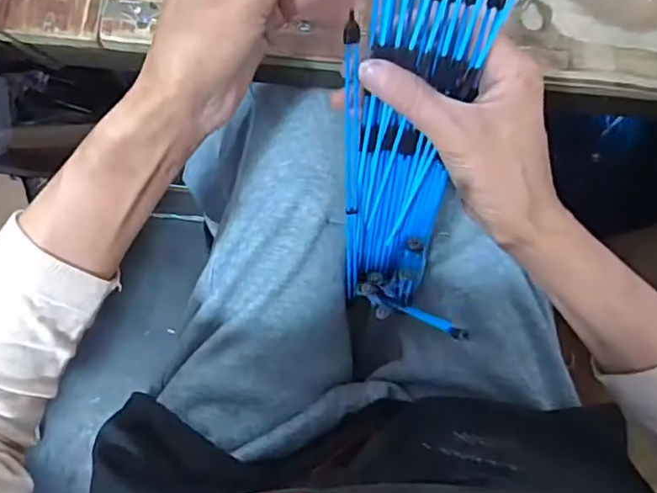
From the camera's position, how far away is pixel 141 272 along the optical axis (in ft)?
3.329

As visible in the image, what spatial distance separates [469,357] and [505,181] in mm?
175

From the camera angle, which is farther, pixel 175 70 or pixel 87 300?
pixel 87 300

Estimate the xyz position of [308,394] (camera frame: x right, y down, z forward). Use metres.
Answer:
(-0.019, 0.108, 0.452)

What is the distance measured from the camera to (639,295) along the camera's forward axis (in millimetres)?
324

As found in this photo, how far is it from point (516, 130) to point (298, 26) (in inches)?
6.03

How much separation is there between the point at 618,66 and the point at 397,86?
17.3 centimetres

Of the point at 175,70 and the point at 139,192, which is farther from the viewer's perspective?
the point at 139,192

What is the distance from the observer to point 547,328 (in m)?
0.453

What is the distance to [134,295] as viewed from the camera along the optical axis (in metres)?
1.017

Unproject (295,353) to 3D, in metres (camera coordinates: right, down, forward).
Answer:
(-0.027, 0.076, 0.440)

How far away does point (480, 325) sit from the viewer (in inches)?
17.40

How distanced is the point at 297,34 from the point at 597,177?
0.774 m

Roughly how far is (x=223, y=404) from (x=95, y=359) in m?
0.682

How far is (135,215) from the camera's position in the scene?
1.004ft

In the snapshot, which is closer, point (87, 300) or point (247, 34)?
point (247, 34)

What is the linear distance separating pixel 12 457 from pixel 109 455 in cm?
10.4

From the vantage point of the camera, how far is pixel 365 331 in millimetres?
511

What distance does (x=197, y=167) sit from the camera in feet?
1.777

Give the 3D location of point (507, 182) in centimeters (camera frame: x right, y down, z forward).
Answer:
(8.7, -3.4, 31.0)

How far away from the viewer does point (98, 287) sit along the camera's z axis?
0.316 metres
